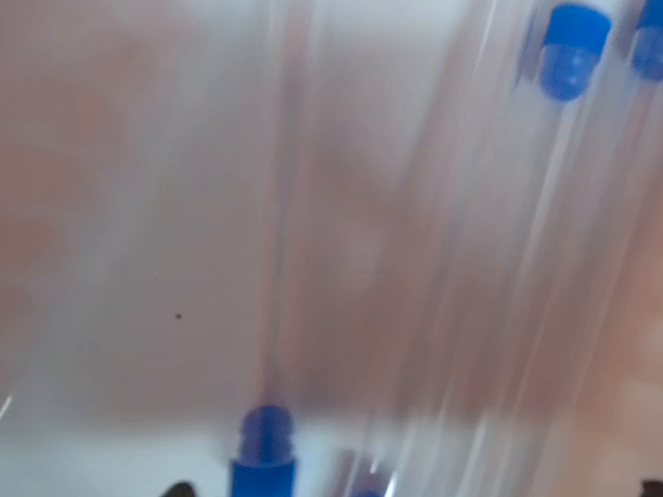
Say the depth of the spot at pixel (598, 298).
around 138 millimetres
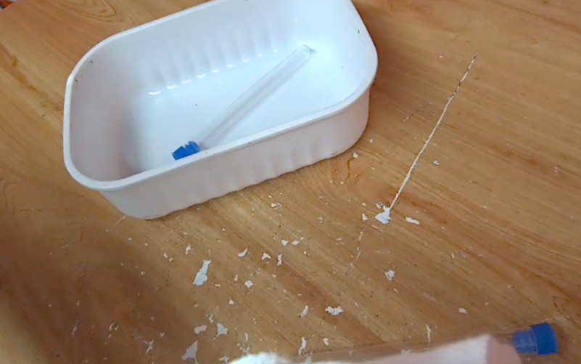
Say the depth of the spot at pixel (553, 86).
around 404 millimetres
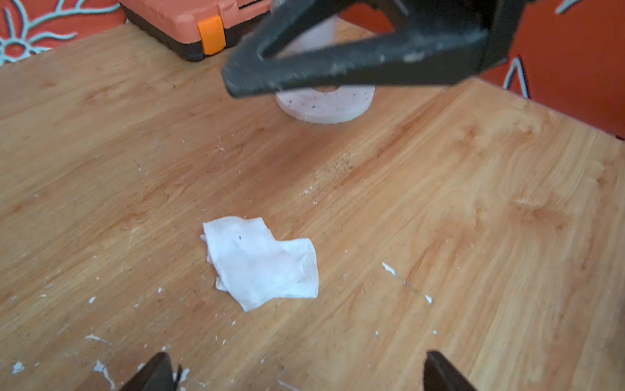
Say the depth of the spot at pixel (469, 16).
around 99 millimetres
